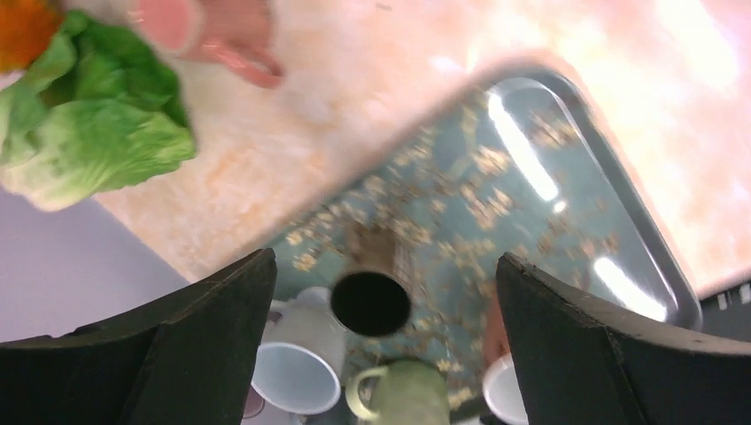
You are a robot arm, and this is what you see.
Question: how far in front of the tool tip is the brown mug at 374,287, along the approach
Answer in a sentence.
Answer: Along the tool axis, the brown mug at 374,287 sits beyond the tool tip by 7.4 centimetres.

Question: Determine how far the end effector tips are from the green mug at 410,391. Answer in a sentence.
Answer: The straight-line distance between the gripper tips and the green mug at 410,391 is 29.1 centimetres.

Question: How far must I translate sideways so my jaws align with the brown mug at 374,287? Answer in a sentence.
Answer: The lateral shift required before the jaws line up with the brown mug at 374,287 is 0.6 centimetres left.

